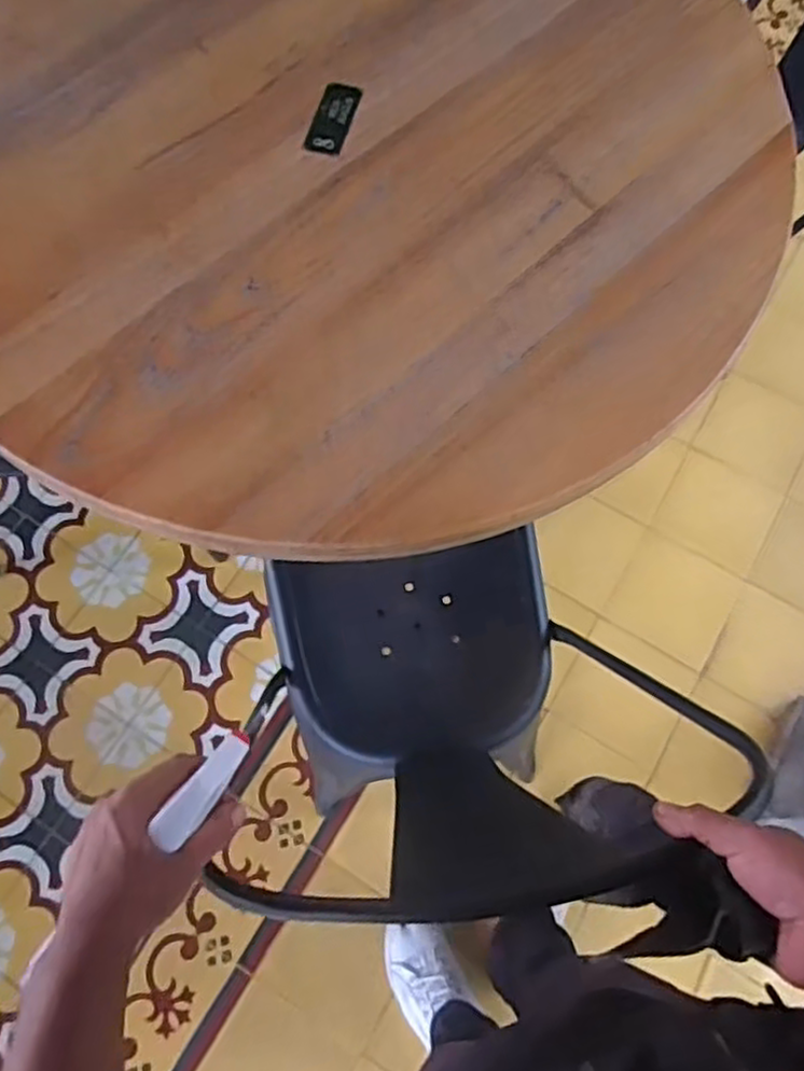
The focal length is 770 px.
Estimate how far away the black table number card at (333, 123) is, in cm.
84.3
